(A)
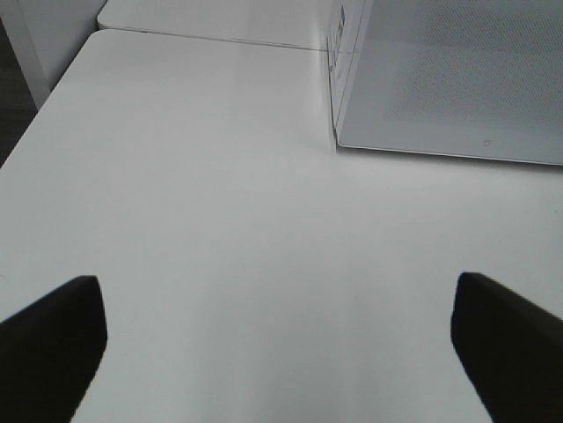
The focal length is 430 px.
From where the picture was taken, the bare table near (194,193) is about 47 cm away.
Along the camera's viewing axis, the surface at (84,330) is 11 cm out.
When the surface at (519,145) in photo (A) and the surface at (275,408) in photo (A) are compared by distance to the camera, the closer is the surface at (275,408) in photo (A).
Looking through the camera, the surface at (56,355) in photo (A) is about 10 cm away.
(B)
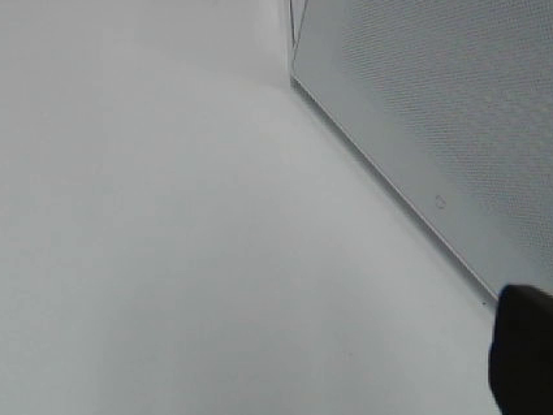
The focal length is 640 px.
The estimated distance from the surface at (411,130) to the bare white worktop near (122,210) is 19 cm.
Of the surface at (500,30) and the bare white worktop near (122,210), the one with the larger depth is the bare white worktop near (122,210).
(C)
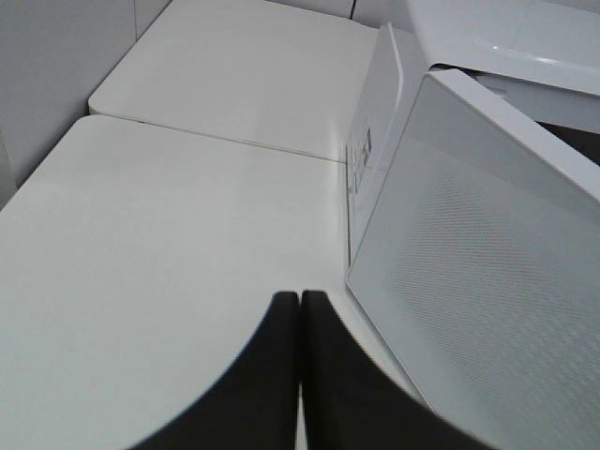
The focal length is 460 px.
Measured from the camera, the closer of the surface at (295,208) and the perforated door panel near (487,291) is the perforated door panel near (487,291).
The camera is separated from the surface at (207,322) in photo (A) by 36 cm.
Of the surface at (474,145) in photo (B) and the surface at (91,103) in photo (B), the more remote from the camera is the surface at (91,103) in photo (B).
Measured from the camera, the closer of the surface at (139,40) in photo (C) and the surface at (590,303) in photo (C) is the surface at (590,303) in photo (C).
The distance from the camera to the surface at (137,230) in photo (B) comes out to 38 cm.
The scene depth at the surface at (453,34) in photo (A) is 41 cm.
